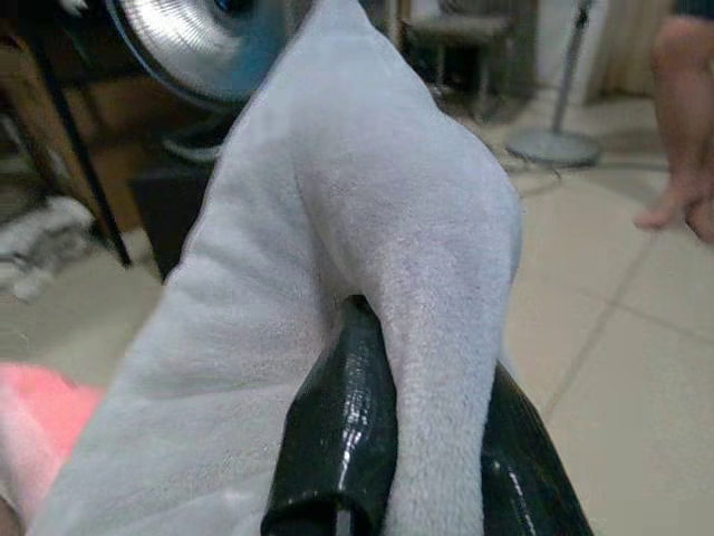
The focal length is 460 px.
Seen from the camera, point x=252, y=403 lies at a depth of 0.104 meters.
Between point x=143, y=382 and the pillow at x=367, y=189, the greater distance from the camera belongs to point x=143, y=382.
From the lens, point x=221, y=372 is about 0.108 meters away.
The depth of point x=434, y=250 is 0.068 meters.
Along the camera's viewing axis, point x=205, y=429 is 0.100 meters out.
From point x=221, y=372 to point x=143, y=382 it is 0.021 meters.
Looking through the camera, point x=211, y=474 is about 0.094 meters away.
